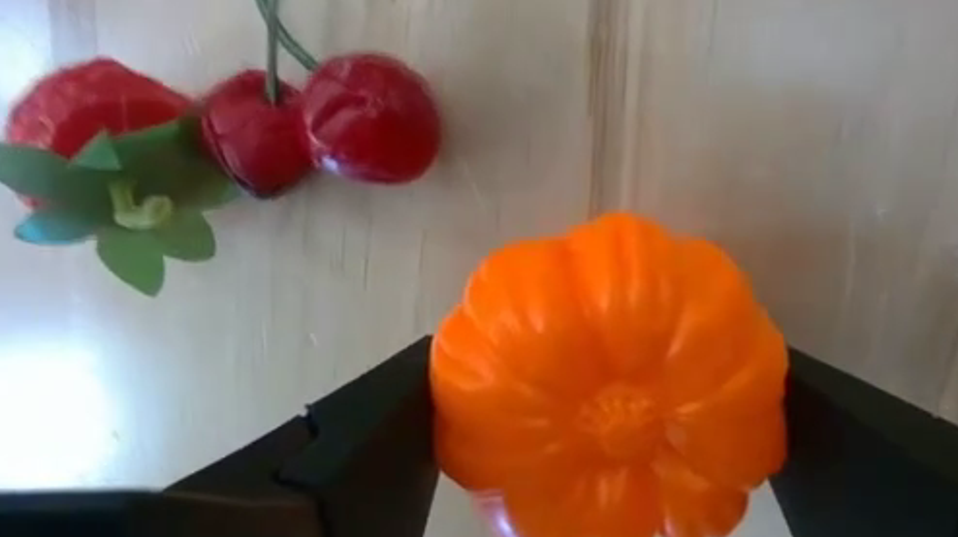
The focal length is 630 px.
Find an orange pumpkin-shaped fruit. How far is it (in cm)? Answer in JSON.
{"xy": [607, 386], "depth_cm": 8.6}
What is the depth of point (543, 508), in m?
0.086
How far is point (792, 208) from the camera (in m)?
0.109
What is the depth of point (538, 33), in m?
0.113
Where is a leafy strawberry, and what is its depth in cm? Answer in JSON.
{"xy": [86, 109], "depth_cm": 10.3}
